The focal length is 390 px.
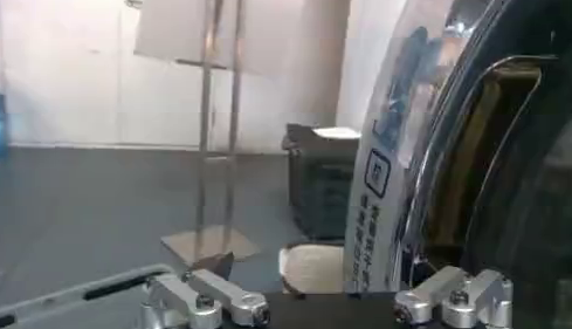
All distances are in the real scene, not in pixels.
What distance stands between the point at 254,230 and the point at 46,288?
2.593 feet

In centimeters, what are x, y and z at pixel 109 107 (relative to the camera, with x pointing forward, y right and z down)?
(296.3, -132.4, -43.0)

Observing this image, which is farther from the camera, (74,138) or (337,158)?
(74,138)

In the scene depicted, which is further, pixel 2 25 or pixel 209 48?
pixel 2 25

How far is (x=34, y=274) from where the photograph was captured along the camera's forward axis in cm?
119.4

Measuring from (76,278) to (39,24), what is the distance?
222.1cm

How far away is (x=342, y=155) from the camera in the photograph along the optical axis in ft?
5.00

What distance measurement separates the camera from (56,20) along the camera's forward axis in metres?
2.72

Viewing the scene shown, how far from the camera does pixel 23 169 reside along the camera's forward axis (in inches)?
89.84

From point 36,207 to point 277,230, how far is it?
1054 millimetres

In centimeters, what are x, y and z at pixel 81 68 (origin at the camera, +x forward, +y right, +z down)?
(284.2, -147.1, -69.0)

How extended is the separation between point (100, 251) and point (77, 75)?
192.4 cm

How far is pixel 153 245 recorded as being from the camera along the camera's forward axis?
1481mm

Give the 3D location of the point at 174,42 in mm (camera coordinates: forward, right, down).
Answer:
(1265, -357, -392)

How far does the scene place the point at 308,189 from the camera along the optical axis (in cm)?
156.3

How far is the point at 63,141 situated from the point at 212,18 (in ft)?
7.11

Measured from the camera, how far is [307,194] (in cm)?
157.1

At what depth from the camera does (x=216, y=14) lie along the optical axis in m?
1.29

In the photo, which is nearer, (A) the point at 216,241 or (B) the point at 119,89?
(A) the point at 216,241

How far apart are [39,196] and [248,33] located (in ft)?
4.29

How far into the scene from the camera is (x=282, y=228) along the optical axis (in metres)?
1.74
